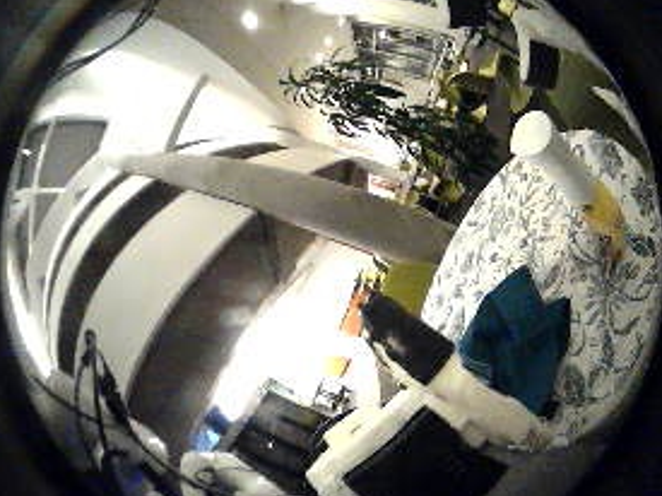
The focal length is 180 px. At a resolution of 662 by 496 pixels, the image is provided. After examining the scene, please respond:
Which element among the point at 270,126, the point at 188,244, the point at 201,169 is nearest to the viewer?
the point at 188,244

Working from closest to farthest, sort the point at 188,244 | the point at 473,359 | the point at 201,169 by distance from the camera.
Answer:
1. the point at 473,359
2. the point at 188,244
3. the point at 201,169

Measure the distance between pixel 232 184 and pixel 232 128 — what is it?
3.567 metres

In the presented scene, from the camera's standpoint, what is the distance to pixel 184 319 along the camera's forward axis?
1408mm

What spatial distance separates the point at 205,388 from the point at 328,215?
3215 millimetres

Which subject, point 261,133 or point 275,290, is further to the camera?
point 261,133

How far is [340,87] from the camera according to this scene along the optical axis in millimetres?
1421

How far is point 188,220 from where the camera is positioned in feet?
6.028

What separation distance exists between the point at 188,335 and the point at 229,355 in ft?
4.372

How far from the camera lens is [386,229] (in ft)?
5.691

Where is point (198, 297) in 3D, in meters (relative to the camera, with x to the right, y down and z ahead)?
(-1.313, 0.476, 1.542)

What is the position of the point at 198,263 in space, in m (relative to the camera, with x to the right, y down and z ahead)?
(-1.256, 0.137, 1.513)

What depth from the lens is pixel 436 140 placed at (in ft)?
4.596

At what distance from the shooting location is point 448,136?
1278mm

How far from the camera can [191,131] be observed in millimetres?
3130

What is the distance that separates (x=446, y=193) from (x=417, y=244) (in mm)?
1340

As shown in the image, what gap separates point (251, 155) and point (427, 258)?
15.825 feet

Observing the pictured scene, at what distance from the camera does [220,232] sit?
5.824 feet

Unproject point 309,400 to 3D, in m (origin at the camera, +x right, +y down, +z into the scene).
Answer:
(-0.529, 3.642, 3.541)

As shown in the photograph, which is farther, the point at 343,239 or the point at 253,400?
the point at 253,400

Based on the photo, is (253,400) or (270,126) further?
(270,126)

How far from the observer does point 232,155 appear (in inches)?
149.41

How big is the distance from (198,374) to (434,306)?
2.897 meters
